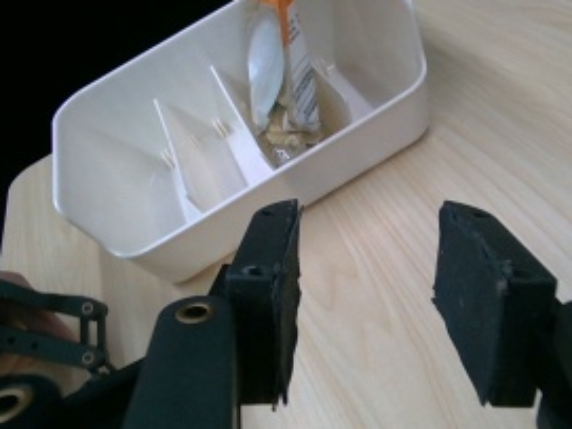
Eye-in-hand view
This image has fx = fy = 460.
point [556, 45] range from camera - 31.0 centimetres
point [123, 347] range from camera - 30.9 centimetres
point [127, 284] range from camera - 34.3 centimetres
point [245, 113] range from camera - 35.0 centimetres
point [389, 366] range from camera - 22.7 centimetres
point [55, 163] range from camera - 29.5 centimetres
